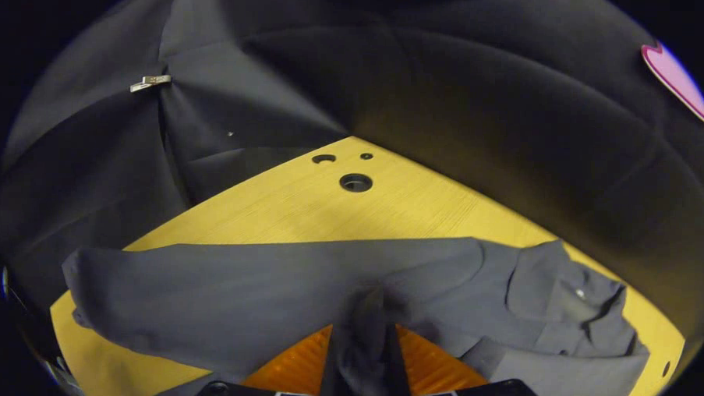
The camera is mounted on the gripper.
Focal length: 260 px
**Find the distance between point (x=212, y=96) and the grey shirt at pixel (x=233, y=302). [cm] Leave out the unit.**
61.2

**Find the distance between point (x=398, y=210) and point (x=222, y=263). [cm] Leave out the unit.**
24.2

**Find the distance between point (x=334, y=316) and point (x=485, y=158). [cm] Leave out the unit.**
31.4

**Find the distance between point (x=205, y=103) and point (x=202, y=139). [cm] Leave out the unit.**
13.2

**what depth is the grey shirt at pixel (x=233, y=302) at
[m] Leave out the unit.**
0.206

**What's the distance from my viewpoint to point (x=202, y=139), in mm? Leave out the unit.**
644

